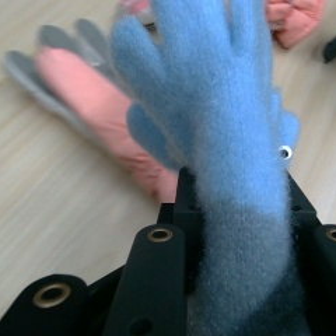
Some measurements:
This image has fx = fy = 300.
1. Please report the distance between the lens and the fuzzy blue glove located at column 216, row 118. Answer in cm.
Around 8.4 centimetres.
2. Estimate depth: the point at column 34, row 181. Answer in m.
Around 0.242 metres.
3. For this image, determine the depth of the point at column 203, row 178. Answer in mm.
Around 84 millimetres.
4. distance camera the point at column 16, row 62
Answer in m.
Around 0.250 metres.
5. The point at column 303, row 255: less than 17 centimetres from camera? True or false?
True.
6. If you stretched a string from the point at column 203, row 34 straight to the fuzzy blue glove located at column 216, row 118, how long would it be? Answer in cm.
Around 2.5 centimetres.
